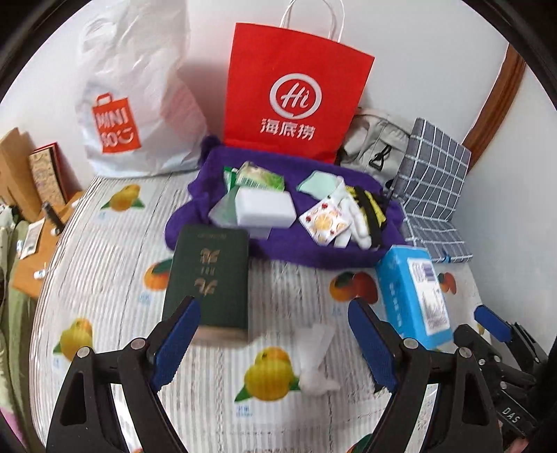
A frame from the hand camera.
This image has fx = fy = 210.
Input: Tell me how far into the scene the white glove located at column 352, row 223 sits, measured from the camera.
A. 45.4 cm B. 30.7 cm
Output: B
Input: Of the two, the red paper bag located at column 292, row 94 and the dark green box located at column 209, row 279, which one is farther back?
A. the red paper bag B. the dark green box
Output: A
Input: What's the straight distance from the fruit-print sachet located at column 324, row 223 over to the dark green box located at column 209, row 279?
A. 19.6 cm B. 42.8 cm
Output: A
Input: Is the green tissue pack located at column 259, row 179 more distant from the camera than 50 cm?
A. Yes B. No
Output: B
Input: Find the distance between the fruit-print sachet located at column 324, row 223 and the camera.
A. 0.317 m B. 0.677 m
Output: A
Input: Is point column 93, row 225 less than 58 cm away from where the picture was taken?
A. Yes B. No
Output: A
